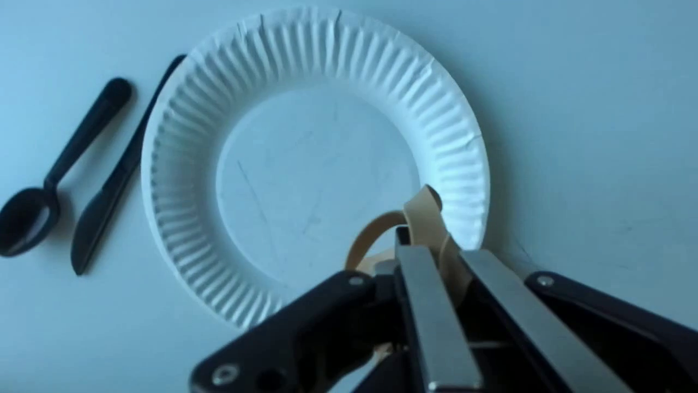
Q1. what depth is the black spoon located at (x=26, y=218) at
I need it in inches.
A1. Maybe 11.3 inches.

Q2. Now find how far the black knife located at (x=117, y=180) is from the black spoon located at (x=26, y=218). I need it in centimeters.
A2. 7.5 centimeters or so.

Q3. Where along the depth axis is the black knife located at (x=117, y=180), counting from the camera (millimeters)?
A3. 280 millimeters from the camera.

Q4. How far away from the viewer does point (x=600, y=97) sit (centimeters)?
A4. Close to 24.5 centimeters.

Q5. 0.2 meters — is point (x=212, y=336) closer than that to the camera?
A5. no

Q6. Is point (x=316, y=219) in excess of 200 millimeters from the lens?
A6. yes

